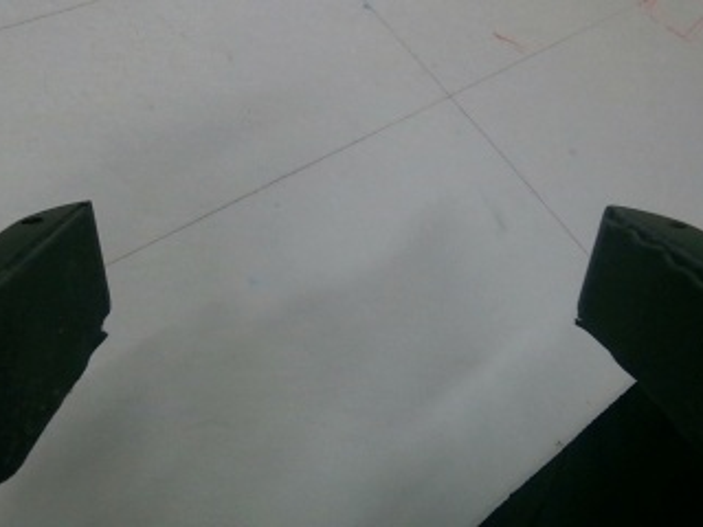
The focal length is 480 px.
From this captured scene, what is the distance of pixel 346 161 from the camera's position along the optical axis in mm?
154

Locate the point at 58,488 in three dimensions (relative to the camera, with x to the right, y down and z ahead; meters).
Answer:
(-0.066, 0.051, 0.102)

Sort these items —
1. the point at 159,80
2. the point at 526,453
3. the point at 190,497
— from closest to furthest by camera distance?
the point at 190,497 → the point at 526,453 → the point at 159,80

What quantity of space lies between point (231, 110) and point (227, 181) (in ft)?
0.088

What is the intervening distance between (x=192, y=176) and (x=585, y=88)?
15.3 centimetres

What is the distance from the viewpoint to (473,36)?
190mm

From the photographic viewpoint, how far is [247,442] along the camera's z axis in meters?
0.115

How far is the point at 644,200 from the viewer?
17.5 cm

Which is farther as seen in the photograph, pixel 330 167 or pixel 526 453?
pixel 330 167

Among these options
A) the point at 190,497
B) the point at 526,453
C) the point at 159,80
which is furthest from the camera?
the point at 159,80

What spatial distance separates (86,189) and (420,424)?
0.113 meters

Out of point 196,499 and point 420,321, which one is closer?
point 196,499

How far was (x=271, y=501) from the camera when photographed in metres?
0.111

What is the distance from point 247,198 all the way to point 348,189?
0.032m

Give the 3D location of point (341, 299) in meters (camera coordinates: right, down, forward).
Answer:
(-0.003, 0.010, 0.135)

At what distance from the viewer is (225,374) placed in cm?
12.0

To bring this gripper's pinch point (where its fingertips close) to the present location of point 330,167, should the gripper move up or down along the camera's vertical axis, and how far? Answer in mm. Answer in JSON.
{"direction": "up", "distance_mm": 26}

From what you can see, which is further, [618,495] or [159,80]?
[159,80]

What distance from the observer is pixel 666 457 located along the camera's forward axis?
13.5 cm

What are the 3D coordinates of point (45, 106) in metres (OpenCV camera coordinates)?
(-0.094, -0.048, 0.138)

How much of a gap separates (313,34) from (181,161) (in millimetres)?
72

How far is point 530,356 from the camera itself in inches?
5.56

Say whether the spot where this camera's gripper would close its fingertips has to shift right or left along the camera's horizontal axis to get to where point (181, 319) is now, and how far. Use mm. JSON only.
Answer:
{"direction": "left", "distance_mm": 41}

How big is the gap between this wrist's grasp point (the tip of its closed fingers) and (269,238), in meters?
0.036

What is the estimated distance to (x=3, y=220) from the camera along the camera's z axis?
4.81 inches

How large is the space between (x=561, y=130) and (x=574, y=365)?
8.7 centimetres

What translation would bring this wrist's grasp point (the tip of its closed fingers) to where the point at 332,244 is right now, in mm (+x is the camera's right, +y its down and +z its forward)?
(-2, -1, 34)
